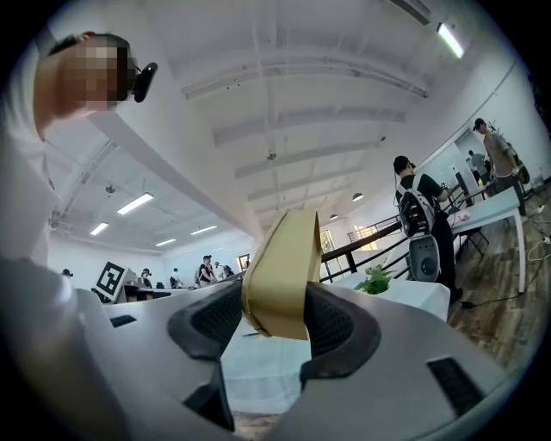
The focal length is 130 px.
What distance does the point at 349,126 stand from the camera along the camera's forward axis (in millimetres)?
2937

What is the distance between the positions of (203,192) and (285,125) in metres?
2.185

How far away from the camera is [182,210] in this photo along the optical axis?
15.010ft

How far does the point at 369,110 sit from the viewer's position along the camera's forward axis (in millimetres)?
2401

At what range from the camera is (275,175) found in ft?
14.239

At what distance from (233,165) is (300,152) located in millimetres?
2054

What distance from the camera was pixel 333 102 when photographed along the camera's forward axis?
214.9cm

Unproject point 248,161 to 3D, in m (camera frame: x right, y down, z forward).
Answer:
(-0.725, -1.587, 3.478)

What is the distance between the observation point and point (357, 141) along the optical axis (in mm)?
3650

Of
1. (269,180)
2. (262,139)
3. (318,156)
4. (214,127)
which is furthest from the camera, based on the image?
(269,180)

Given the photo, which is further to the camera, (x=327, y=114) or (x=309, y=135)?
(x=309, y=135)

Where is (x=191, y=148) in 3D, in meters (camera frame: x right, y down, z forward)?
(-1.117, -0.936, 1.471)

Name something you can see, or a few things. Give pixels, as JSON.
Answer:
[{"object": "container", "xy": [280, 275]}]

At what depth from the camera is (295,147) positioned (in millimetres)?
3439

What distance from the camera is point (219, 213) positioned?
239.2cm

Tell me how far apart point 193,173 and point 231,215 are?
1.377 metres

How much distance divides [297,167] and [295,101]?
7.841 feet

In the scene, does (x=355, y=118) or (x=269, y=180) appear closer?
(x=355, y=118)
